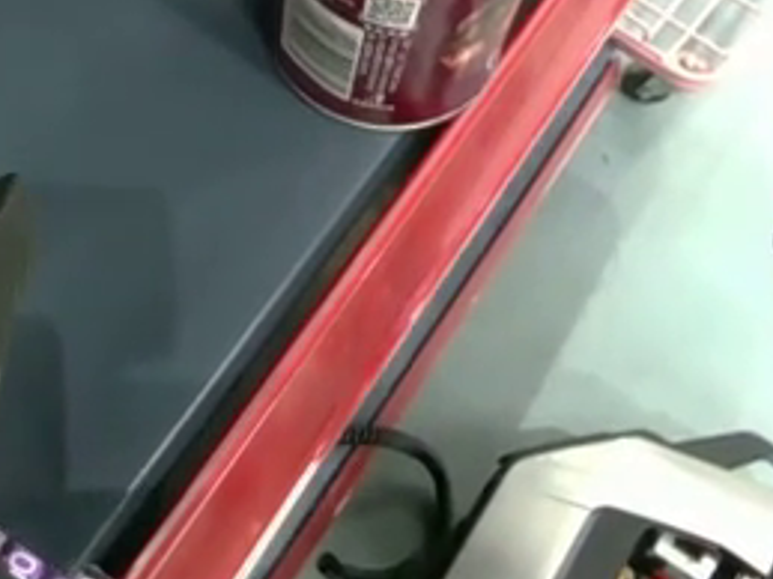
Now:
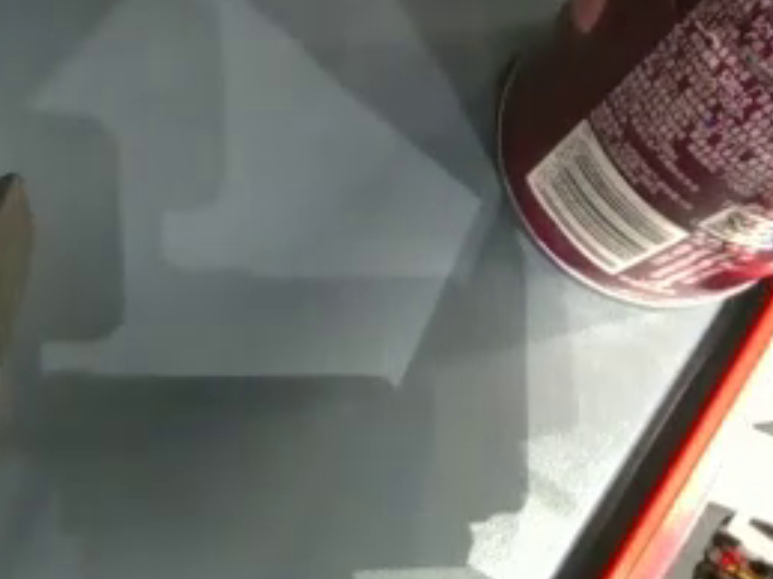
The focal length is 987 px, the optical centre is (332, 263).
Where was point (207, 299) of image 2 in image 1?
[74, 66]
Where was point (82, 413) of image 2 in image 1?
out of view
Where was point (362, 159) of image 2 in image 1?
out of view
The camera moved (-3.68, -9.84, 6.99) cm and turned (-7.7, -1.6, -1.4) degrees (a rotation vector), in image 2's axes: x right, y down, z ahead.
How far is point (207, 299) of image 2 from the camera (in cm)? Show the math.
Match in image 1: (74, 66)
Lens distortion: small
With the camera's turn undone = (74, 66) rotated by (7.7, 1.6, 1.4) degrees = (101, -81)
Shift in y = -81 − 299 = -380 px
Pixels from centre = -81 − 263 = -344 px
Depth = (focal length × move down − pixels from centre × move ahead) / shift = (987 × (-9.84) − (-344) × 6.99) / (-380) = (-9712.08 − (-2404.56)) / (-380) = -7307.52 / (-380) = 19.2 cm
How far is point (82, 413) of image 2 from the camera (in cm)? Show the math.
Match in image 1: out of view, so can't triangulate
Depth ≈ 18.4 cm
